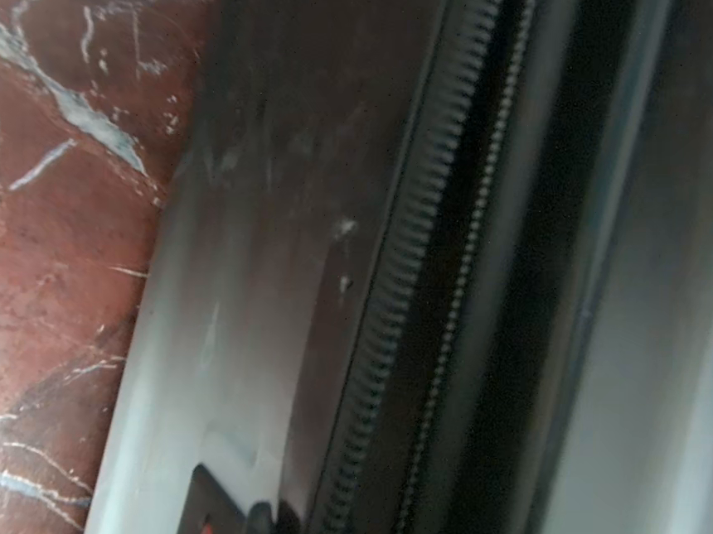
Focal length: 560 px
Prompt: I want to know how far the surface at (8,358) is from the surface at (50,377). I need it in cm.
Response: That's roughly 1.4 centimeters.

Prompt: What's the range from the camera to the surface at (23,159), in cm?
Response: 14.8 centimeters.

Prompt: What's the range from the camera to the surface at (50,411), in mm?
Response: 171 millimeters.

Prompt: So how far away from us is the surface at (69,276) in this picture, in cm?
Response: That's 16.4 centimeters.

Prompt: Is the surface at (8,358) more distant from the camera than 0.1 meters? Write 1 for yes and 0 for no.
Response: 1

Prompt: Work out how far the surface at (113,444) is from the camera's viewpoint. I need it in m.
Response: The camera is 0.177 meters from the surface at (113,444).

